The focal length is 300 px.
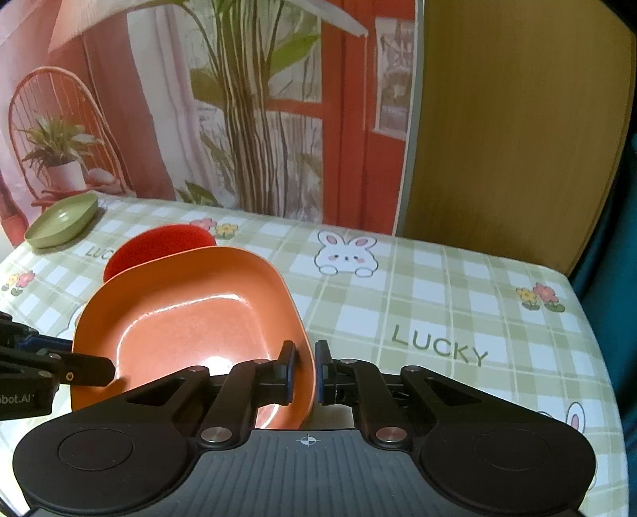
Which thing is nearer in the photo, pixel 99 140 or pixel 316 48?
pixel 316 48

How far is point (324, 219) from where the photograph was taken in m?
0.432

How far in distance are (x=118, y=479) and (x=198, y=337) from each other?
136 millimetres

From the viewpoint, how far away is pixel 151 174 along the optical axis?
47.5cm

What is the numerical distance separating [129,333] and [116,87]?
431mm

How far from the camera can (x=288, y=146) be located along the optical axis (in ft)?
1.209

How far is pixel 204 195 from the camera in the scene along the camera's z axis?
0.480 m

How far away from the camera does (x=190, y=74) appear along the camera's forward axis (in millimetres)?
316

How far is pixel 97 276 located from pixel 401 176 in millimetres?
402

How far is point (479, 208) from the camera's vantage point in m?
0.341

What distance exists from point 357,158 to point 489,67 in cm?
20.9

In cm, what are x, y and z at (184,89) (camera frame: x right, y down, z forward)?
(-17.1, -27.1, 33.6)

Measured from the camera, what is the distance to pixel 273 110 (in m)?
0.336

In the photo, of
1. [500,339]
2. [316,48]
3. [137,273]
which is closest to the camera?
[137,273]

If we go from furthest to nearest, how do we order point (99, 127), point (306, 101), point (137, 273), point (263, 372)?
point (99, 127)
point (306, 101)
point (137, 273)
point (263, 372)

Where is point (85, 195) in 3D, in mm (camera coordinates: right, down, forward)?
(-410, -157, 431)

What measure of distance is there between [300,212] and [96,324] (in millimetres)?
337

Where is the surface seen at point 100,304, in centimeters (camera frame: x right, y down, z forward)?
(-13.5, 1.6, 16.3)

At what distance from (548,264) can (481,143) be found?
213mm

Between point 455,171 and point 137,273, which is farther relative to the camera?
point 455,171

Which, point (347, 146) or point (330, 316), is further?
point (347, 146)

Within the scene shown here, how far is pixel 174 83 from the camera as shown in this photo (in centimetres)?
32.9

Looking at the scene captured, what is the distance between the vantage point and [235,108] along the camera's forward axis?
0.346 m
